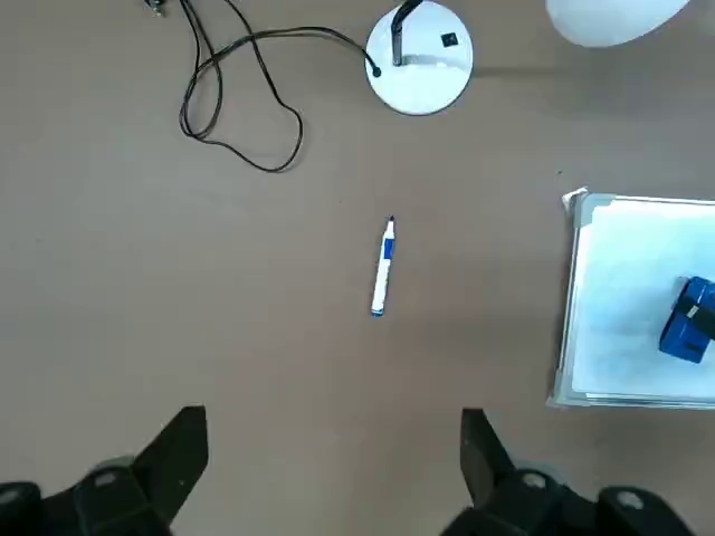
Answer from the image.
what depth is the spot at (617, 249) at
Its depth is about 0.586 m.
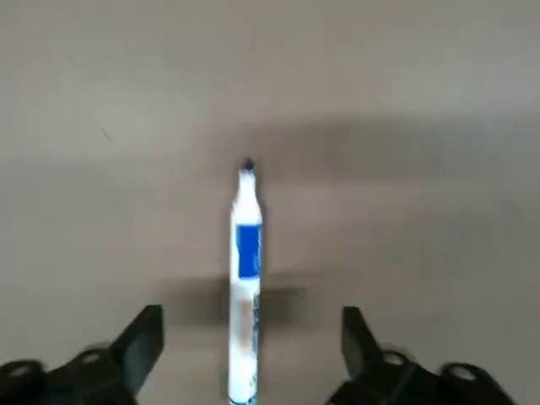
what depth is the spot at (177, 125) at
Its depth is about 0.171 m.
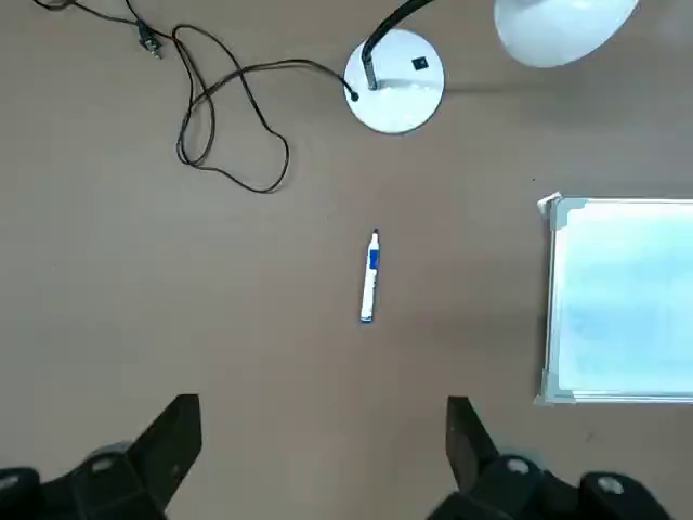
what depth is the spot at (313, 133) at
Its depth is about 0.607 m.
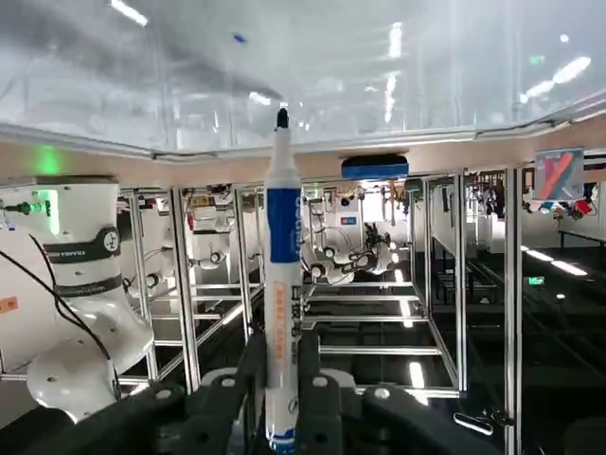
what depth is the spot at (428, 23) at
Its depth is about 0.092 m.
